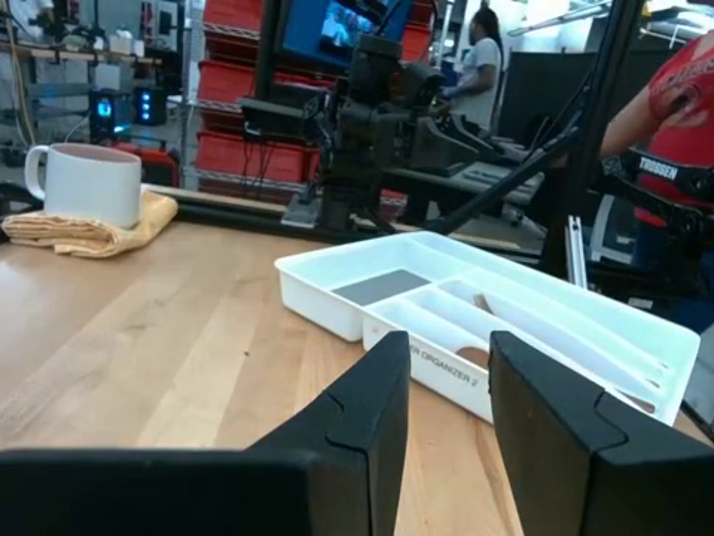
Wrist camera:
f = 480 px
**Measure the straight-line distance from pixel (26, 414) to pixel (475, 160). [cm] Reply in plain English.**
A string stretched from pixel (26, 414) to pixel (475, 160) would measure 50.8 cm.

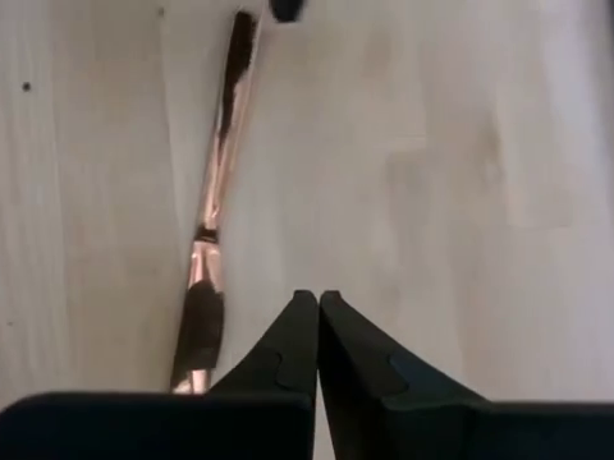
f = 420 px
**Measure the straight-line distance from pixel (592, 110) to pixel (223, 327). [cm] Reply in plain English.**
A string stretched from pixel (592, 110) to pixel (223, 327) would measure 27.1 cm.

